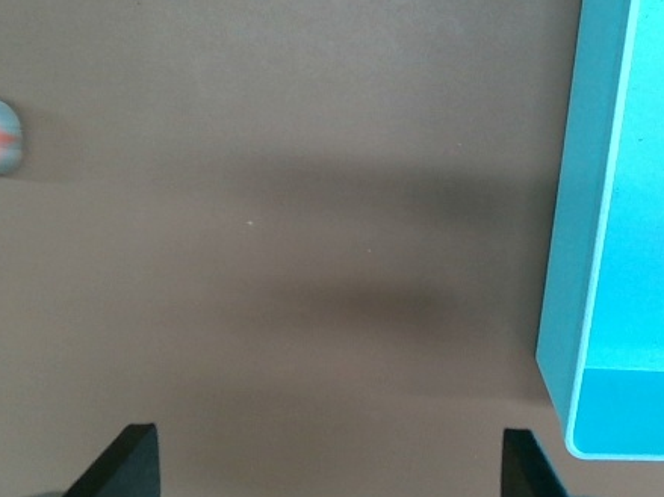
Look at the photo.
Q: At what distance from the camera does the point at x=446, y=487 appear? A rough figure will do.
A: Looks like 47 centimetres.
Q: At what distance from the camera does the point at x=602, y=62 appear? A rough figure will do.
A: Looks like 32 centimetres.
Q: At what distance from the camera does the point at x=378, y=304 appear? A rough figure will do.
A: Looks like 43 centimetres.
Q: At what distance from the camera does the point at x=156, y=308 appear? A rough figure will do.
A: Looks like 44 centimetres.
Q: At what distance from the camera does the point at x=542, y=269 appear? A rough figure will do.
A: Looks like 42 centimetres.
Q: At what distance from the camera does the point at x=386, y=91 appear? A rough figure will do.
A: Looks like 39 centimetres.
